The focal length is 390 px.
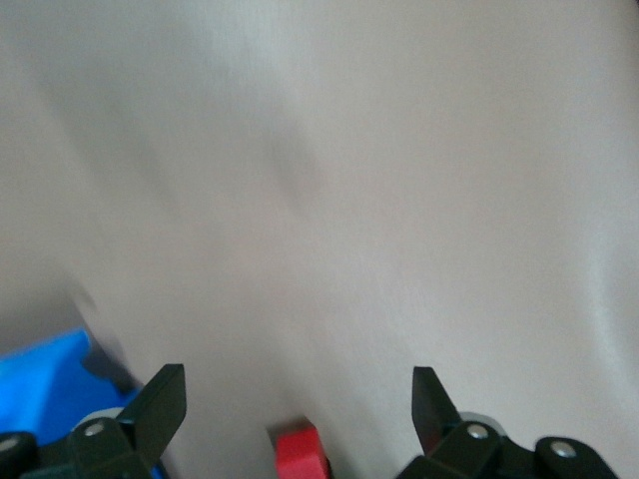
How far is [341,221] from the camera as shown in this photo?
306 mm

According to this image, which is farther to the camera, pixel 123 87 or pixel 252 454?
pixel 252 454

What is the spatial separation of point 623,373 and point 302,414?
0.927ft

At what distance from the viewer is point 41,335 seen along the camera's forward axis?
0.31 m

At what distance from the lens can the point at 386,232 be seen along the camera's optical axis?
12.16 inches

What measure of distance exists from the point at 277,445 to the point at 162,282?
0.550 ft

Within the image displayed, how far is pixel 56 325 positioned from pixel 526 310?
388mm

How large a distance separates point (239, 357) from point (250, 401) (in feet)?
0.13

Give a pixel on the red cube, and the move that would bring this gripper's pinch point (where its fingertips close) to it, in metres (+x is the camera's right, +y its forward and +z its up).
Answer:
[300,455], offset (-0.008, 0.144, -0.107)

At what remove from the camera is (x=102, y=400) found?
0.920 feet

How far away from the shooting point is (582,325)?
0.33 m

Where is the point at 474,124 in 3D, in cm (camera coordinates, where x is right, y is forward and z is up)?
(11.8, 29.9, 9.3)

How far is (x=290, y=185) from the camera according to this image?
301 millimetres

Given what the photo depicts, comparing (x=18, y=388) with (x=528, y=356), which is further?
(x=528, y=356)

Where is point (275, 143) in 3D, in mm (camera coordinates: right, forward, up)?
(-36, 296, 77)

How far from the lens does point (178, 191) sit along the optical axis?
299 millimetres

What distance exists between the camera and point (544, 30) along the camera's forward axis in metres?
0.29

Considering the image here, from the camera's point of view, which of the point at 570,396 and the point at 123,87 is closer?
the point at 123,87
